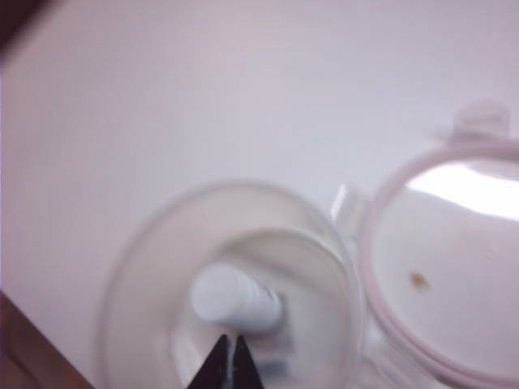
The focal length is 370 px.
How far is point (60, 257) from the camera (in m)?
0.361
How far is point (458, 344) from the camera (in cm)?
21.0
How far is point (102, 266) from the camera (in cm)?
33.5
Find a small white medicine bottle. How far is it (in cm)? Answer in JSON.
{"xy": [233, 298], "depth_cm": 19.9}
